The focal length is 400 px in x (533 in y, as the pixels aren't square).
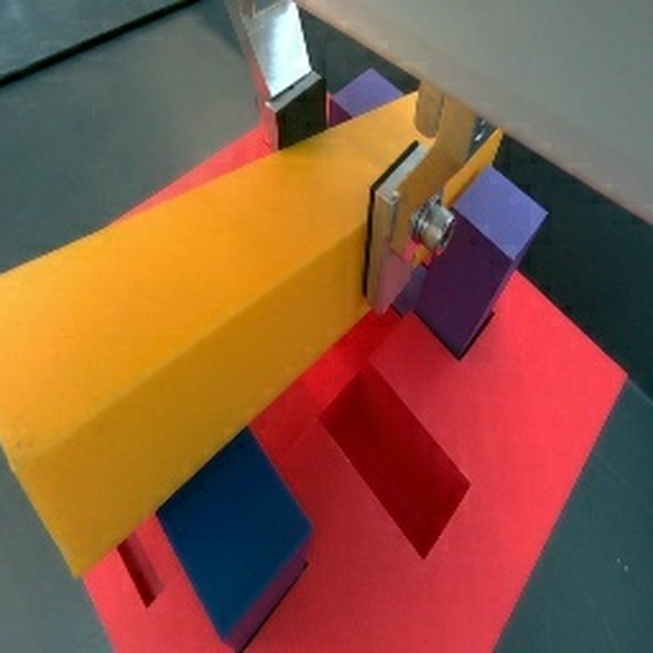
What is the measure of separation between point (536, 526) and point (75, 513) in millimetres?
169

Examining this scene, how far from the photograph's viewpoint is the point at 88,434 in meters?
0.07

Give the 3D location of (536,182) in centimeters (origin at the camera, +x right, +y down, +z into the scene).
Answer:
(14.5, -7.2, 26.3)

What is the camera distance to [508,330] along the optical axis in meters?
0.21

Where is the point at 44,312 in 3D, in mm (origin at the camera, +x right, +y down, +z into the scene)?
(-55, -2, 79)

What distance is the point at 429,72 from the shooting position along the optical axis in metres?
0.07

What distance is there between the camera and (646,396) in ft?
0.86

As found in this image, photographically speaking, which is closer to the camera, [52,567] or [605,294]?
[52,567]

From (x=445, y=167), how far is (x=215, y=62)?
0.34 m

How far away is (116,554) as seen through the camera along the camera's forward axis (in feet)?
0.48

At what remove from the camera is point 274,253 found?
0.10m

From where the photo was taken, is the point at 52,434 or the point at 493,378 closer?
the point at 52,434

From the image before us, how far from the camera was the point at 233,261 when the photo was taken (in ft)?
0.31

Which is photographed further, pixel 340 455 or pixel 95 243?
pixel 340 455

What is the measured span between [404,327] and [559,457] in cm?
8.3

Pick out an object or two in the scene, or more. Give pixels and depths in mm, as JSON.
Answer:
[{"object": "board", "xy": [524, 488], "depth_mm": 172}]

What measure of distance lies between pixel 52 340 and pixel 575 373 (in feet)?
0.72

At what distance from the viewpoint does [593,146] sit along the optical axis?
5.4cm
